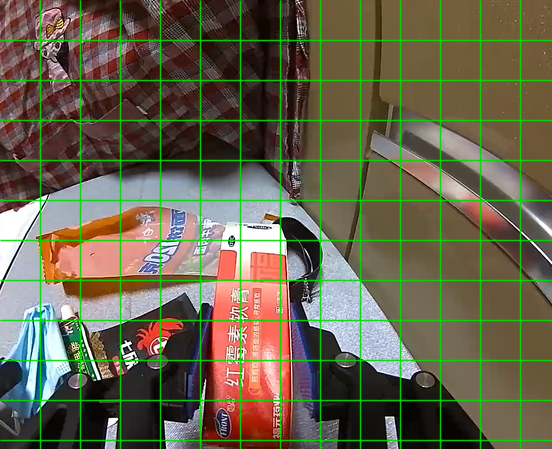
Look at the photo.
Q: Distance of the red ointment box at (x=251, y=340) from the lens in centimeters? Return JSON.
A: {"answer_cm": 10.6}
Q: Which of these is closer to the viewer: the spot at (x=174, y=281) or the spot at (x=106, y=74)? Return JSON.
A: {"answer": "spot at (x=174, y=281)"}
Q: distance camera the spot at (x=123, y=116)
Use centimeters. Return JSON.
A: {"answer_cm": 30.3}
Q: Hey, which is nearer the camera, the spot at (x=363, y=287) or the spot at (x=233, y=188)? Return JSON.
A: {"answer": "spot at (x=363, y=287)"}
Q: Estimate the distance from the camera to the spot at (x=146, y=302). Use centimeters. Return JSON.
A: {"answer_cm": 19.9}
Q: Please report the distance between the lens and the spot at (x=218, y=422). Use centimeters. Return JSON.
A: {"answer_cm": 8.0}
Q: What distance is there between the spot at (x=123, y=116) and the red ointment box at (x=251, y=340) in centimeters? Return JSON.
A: {"answer_cm": 33.8}
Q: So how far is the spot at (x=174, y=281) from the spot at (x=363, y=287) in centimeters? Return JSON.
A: {"answer_cm": 15.9}
